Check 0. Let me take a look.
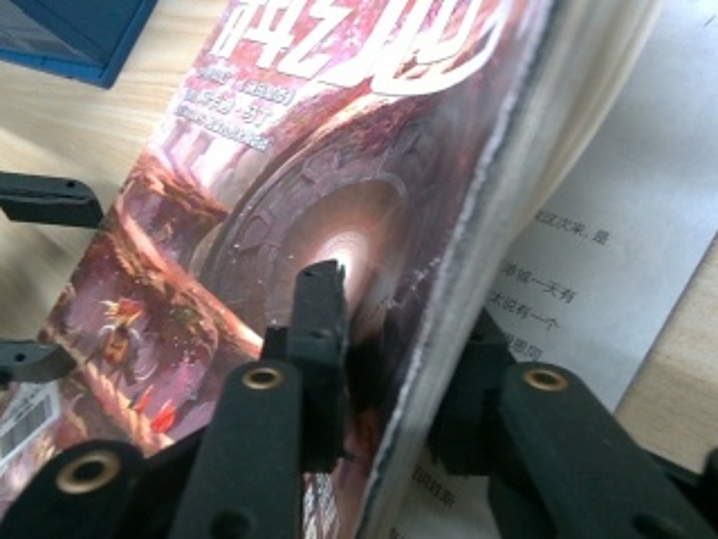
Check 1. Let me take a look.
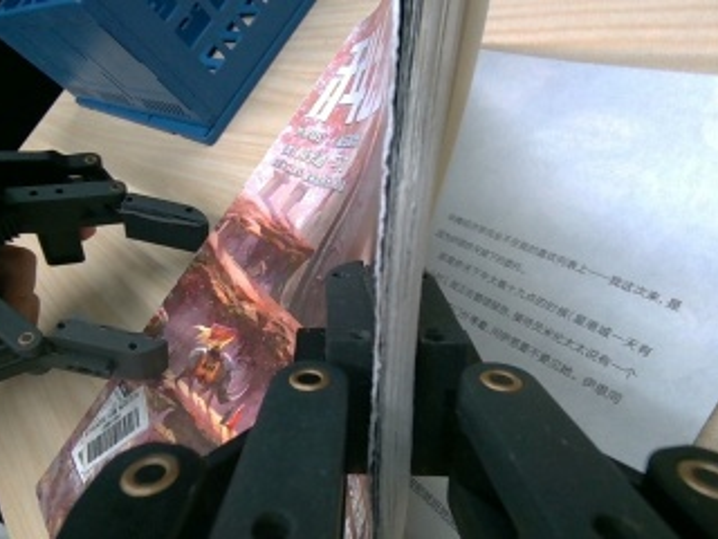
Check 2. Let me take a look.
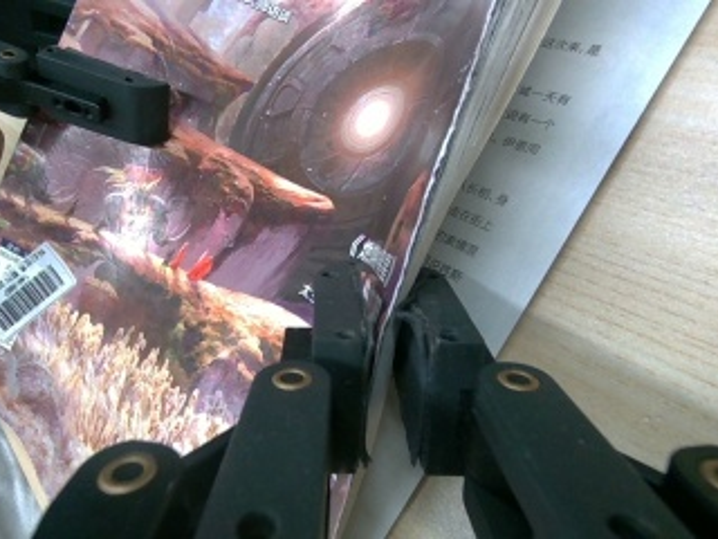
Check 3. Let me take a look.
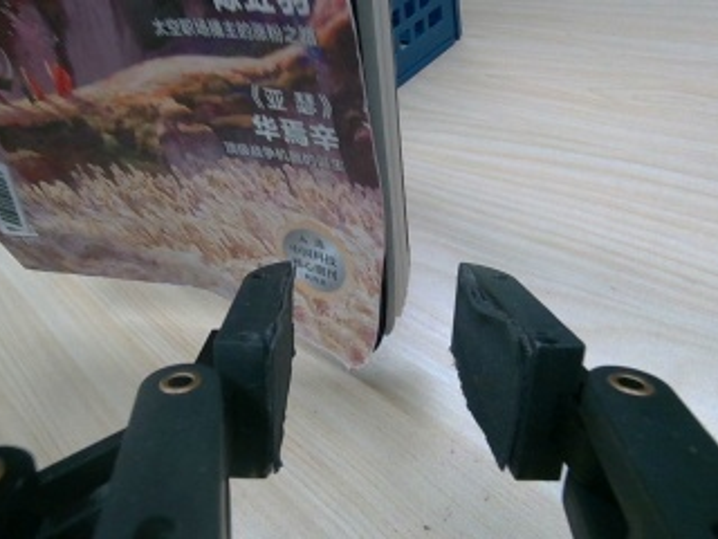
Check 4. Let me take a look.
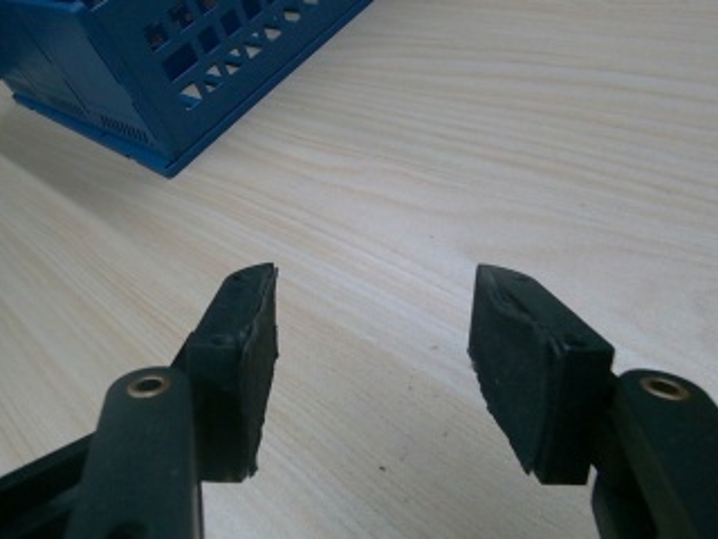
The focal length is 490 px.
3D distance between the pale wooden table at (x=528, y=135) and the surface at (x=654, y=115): 51 mm.
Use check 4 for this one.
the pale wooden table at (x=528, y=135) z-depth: 227 mm.
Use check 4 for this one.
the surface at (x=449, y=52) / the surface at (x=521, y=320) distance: 248 mm.
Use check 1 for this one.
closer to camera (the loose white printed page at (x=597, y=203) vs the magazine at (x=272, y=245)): The loose white printed page.
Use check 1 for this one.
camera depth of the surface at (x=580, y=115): 170 mm.
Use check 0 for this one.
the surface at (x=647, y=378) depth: 97 mm.
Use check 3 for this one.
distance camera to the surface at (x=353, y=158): 129 mm.
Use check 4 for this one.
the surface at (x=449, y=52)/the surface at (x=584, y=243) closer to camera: The surface at (x=584, y=243).
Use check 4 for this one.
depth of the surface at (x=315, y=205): 231 mm.
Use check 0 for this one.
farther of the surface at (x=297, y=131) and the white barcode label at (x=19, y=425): The white barcode label at (x=19, y=425).
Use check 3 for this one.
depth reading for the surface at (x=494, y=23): 417 mm.
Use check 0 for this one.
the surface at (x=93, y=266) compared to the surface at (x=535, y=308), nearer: The surface at (x=535, y=308).
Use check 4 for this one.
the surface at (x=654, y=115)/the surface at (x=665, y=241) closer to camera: The surface at (x=665, y=241).
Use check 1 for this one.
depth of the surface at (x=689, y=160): 145 mm.
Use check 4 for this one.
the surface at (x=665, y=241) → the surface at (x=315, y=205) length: 141 mm.
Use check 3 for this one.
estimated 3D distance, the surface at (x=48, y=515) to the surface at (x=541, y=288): 201 mm.
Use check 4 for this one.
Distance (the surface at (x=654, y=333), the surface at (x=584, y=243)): 41 mm.
